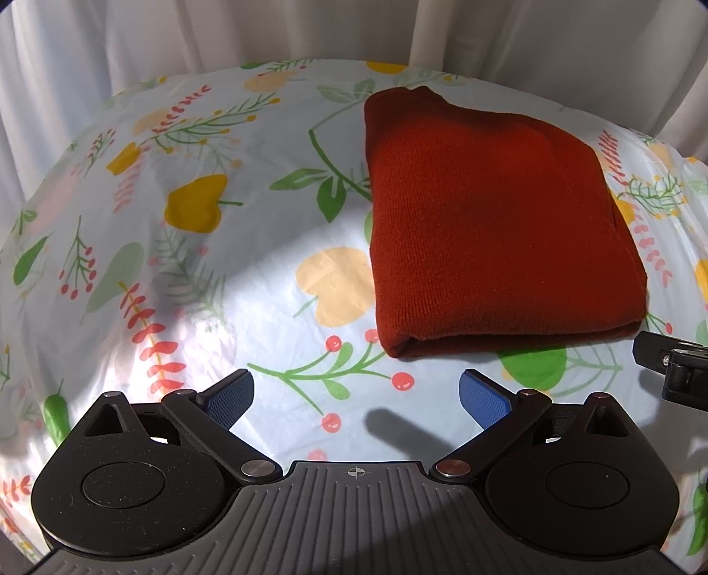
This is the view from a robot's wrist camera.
> camera to pixel 613,244 distance pls
In inches, please. Round it. Answer in JSON.
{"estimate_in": 8}
> What's the depth to pixel 531,331 in inches? Round it. Answer in JSON.
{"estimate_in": 8}
> quick q: pixel 409,470 farther from cam than pixel 527,123? Answer in JSON.
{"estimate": false}
> Guess how far pixel 492,184 is from the lens. In inches, please. Round it. Answer in JSON.
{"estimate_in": 9}
